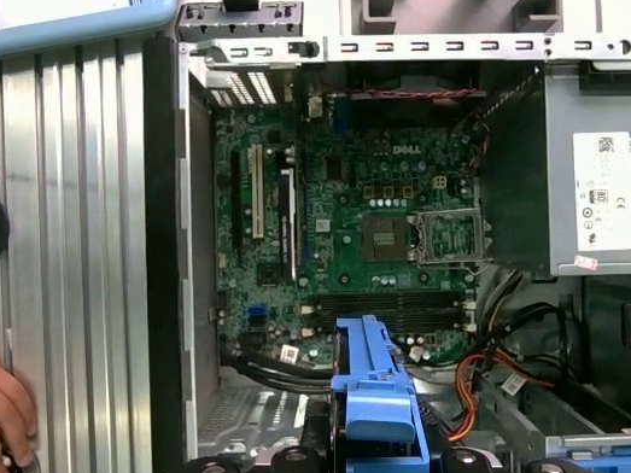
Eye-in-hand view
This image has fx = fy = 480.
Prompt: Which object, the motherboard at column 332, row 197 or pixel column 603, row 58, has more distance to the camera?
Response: the motherboard at column 332, row 197

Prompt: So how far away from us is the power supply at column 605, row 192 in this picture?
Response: approximately 30.1 cm

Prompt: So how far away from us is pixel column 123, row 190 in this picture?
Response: approximately 47.6 cm

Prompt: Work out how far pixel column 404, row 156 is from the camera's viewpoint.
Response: approximately 44.7 cm

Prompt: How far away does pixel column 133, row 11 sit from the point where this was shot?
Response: approximately 44.1 cm

